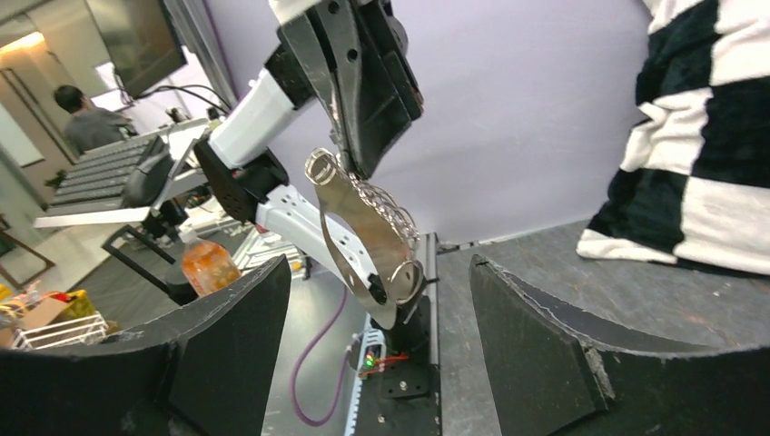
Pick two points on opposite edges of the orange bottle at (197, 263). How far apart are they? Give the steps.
Real size ≈ 9.0 cm
Opposite edges: (183, 273), (221, 247)
Size in the image = √((221 - 183)² + (273 - 247)²) = 46 px
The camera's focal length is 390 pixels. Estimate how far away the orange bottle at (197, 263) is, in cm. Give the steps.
Distance from the camera = focal length · real size / size in the image = 390 · 9.0 / 46 = 76.3 cm
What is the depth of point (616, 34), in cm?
65.2
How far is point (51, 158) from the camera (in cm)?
448.1
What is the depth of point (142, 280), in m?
3.266
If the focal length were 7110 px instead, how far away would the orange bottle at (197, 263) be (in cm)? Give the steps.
Distance from the camera = focal length · real size / size in the image = 7110 · 9.0 / 46 = 1391.1 cm
